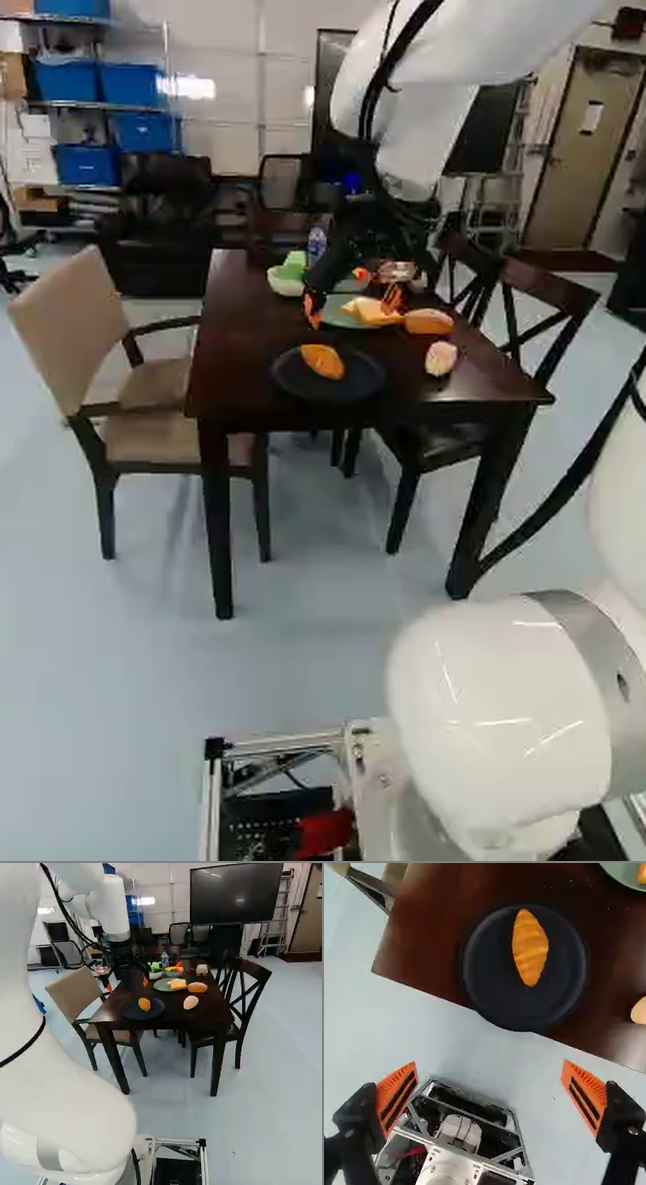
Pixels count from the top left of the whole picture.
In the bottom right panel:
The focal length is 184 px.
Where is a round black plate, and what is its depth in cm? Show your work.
Pixel: (489, 972)
Endpoints: (493, 912), (555, 1021)
Span in pixels = √((555 - 493)² + (1021 - 912)²) = 125 px
Real span ≈ 24.4 cm
Depth = focal length · real span / span in pixels = 184 · 24.4 / 125 = 35.9 cm
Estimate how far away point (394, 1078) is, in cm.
14.9
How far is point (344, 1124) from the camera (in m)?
0.101
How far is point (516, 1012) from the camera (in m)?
0.369
